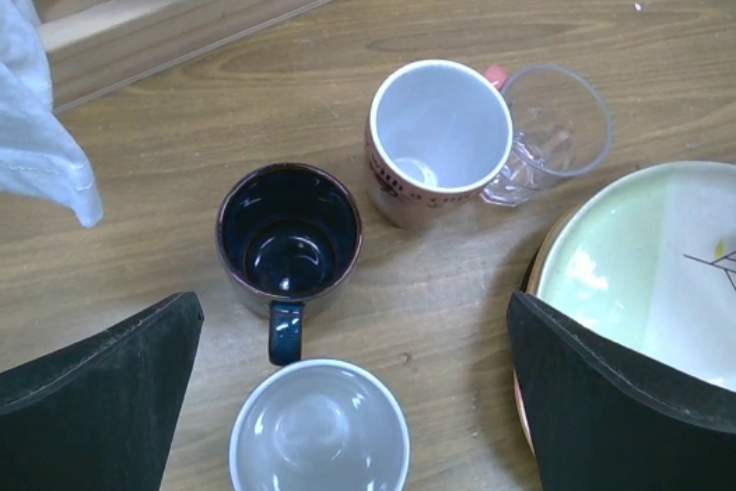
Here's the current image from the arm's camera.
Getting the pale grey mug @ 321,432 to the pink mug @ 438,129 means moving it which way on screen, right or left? right
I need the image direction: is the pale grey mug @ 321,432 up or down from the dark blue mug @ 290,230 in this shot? down
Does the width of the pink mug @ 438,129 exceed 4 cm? yep
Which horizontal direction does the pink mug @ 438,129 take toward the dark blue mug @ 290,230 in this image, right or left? left
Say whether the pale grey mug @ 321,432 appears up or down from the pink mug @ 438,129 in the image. down
